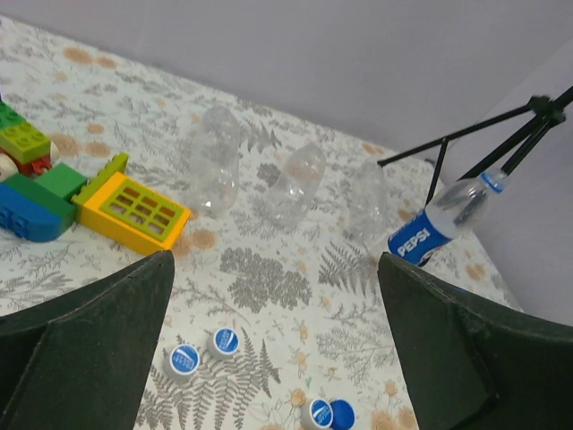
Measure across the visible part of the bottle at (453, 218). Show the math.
True size: about 5.7 cm
Edges: (434, 198), (464, 231)
Size in the image = sqrt((464 - 434)^2 + (231 - 198)^2) = 45 px
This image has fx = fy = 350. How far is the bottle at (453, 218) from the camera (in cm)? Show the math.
Depth = focal length * true size / size in the image = 350 * 5.7 / 45 = 44.3 cm
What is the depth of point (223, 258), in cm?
43.6
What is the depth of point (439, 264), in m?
0.675
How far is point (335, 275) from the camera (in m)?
0.515
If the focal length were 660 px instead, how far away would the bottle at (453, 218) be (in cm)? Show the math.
Depth = focal length * true size / size in the image = 660 * 5.7 / 45 = 83.6 cm
